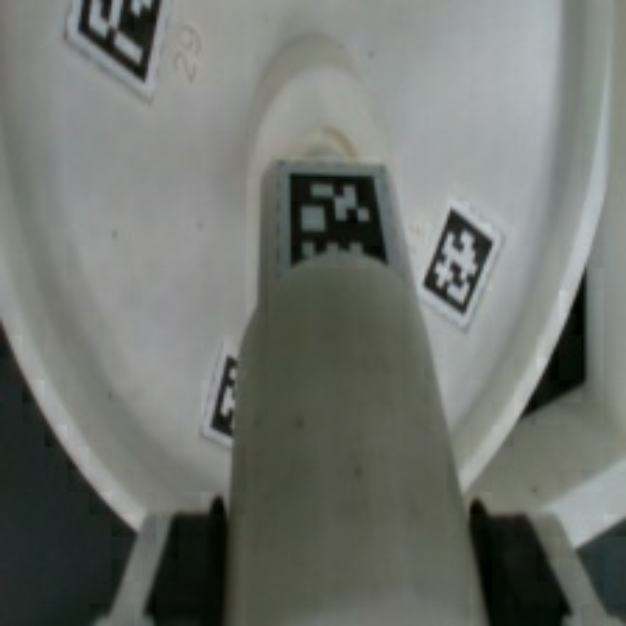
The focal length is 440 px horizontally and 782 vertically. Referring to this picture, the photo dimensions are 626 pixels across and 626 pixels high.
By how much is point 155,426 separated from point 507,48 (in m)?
0.147

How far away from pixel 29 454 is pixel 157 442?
0.165 feet

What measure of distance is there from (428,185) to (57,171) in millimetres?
123

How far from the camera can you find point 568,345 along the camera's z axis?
0.191m

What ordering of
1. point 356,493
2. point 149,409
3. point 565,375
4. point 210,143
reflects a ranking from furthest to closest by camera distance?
point 565,375 → point 149,409 → point 210,143 → point 356,493

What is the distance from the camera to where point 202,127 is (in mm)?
141

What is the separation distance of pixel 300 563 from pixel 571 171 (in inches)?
5.59

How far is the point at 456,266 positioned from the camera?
0.169m

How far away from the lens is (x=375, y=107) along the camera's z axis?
0.484 feet

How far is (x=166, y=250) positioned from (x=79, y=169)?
2.9 centimetres

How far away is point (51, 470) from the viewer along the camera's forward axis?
0.573 feet

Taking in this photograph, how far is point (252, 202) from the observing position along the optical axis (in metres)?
0.148

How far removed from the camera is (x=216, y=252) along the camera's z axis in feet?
0.503

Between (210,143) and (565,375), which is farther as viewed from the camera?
(565,375)

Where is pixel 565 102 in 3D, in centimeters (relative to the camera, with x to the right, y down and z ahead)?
(8.7, -4.1, 15.5)

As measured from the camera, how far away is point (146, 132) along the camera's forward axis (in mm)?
139

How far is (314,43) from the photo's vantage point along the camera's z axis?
0.453 ft

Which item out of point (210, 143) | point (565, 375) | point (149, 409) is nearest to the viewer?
point (210, 143)

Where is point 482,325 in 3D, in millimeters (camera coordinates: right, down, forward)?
(66, 4, 177)

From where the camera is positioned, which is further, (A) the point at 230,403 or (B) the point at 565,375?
(B) the point at 565,375

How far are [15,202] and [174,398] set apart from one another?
6.2 cm

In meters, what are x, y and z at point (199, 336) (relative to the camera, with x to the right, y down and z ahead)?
(-0.043, 0.006, 0.161)

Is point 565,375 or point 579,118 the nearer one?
point 579,118
